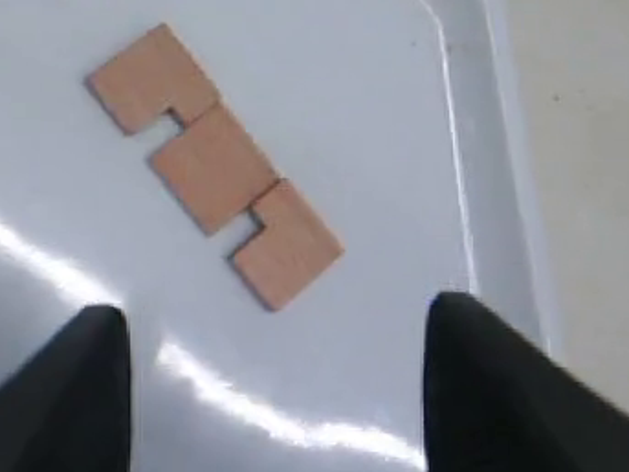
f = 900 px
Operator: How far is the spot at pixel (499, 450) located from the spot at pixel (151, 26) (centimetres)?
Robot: Roughly 16.6 cm in a straight line.
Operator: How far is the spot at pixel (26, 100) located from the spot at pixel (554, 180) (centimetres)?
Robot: Roughly 15.3 cm in a straight line.
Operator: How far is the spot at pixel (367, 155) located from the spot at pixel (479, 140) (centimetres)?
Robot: Roughly 3.4 cm in a straight line.
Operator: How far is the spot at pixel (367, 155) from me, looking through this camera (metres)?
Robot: The camera is 0.249 m from the spot at pixel (367, 155).
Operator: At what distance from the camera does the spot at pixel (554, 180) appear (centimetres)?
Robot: Around 27.2 cm.
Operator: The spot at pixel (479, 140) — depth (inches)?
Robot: Approximately 10.2 in.
